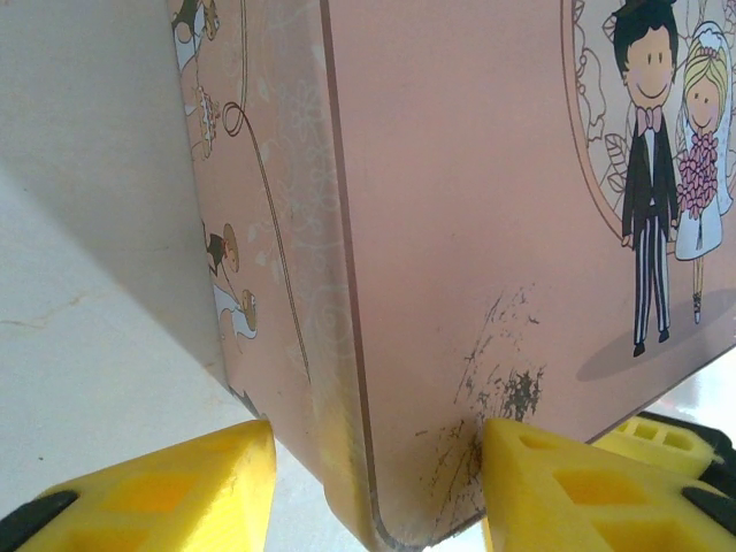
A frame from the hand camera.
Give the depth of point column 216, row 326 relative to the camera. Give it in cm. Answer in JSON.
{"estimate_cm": 14.5}
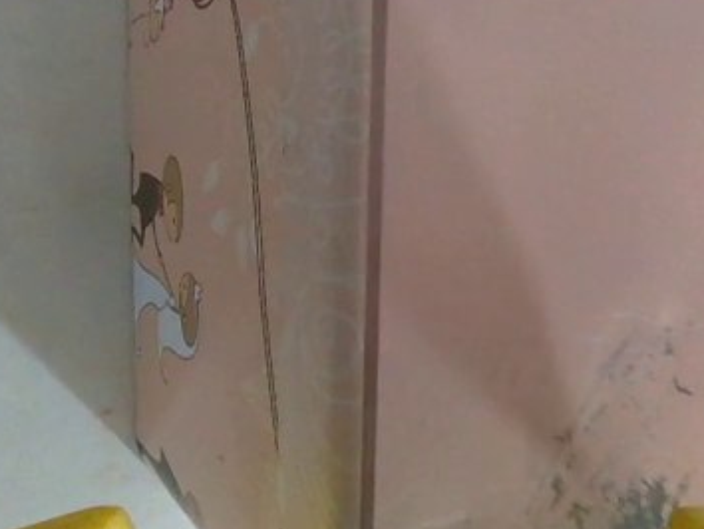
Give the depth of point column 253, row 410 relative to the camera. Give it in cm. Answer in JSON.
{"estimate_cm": 9.5}
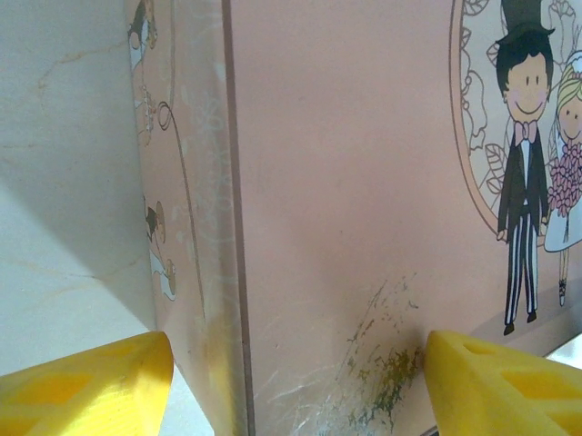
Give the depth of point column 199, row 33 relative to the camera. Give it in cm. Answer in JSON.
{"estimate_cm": 6.0}
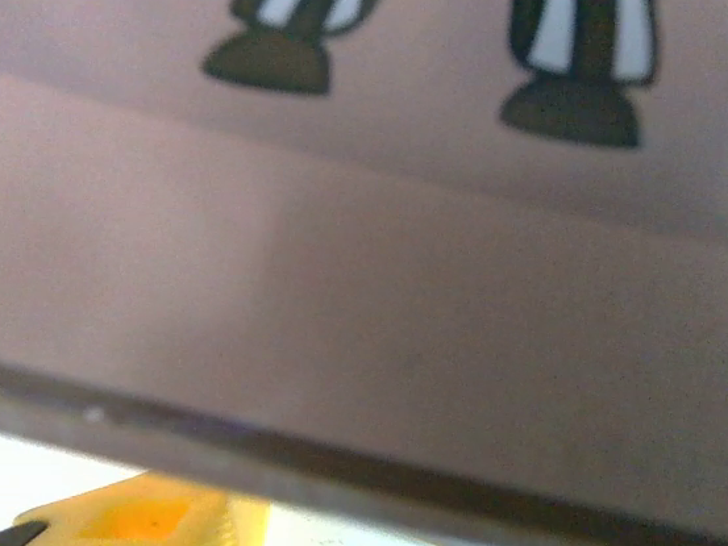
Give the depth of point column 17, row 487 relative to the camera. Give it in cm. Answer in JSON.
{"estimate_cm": 10.6}
